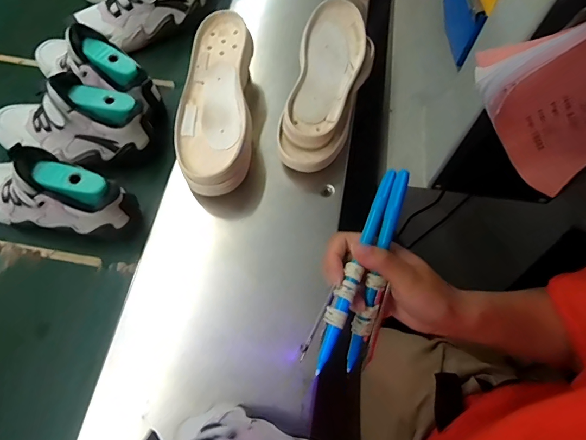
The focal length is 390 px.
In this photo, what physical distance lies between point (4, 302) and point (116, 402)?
0.196 metres

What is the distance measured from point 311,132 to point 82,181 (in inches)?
10.86

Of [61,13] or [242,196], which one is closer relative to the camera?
[242,196]

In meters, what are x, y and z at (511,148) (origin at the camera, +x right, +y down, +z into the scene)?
(0.222, -0.072, 0.395)

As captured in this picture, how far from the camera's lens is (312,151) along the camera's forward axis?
0.510 m

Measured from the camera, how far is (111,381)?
0.427 meters

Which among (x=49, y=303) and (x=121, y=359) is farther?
(x=49, y=303)

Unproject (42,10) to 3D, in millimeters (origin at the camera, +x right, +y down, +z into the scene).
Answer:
(-447, -373, 696)

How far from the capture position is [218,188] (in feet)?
1.578

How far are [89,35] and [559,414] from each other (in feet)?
2.114

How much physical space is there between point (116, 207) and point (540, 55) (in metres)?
0.453

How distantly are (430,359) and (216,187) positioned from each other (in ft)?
1.156

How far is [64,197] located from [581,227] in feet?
2.686

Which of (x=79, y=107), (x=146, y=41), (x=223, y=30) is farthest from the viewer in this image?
(x=146, y=41)

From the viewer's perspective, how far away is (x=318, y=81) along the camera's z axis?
20.91 inches

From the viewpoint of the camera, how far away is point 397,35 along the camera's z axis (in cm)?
69.8

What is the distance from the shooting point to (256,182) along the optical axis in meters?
0.526

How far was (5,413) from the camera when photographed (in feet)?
1.437

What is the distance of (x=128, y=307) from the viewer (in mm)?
462

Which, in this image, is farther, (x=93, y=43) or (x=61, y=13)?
(x=61, y=13)

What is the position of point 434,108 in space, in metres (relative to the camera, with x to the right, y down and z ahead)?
(0.228, -0.179, 0.629)

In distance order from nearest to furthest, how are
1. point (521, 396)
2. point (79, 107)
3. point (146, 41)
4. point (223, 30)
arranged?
1. point (521, 396)
2. point (79, 107)
3. point (223, 30)
4. point (146, 41)

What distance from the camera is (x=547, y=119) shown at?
371mm
